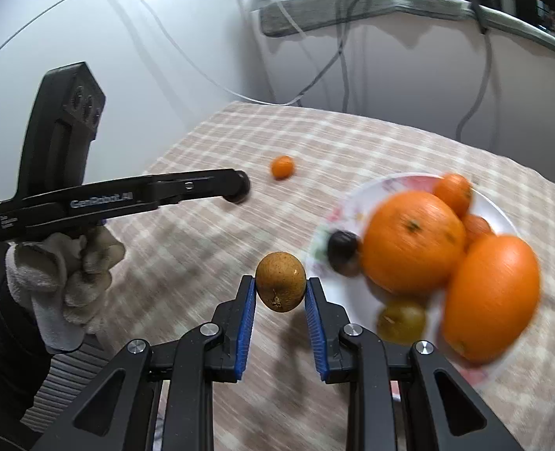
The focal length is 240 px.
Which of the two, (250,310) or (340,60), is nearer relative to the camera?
(250,310)

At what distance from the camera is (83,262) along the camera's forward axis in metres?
0.124

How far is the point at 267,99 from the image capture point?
58.0 cm

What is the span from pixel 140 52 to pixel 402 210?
1.530ft

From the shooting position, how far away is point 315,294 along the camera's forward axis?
10.2 centimetres

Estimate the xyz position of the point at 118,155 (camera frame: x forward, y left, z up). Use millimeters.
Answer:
(350, 284, 124)

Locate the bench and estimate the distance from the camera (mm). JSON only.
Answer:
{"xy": [198, 250], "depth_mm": 238}

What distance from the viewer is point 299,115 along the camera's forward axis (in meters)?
0.358

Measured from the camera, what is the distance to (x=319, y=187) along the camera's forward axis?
0.250m

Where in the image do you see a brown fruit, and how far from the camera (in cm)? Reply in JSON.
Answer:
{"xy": [281, 281], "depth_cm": 11.0}

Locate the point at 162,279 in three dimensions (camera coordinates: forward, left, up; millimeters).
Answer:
(225, 119, -56)

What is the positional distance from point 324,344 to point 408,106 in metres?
0.476

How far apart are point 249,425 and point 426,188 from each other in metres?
0.232

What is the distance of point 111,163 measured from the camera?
13.57 inches

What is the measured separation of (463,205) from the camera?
0.451ft

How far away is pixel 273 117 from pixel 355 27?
0.244 m

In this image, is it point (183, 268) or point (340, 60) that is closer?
point (183, 268)

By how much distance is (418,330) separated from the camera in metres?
0.113

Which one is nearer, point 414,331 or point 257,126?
point 414,331
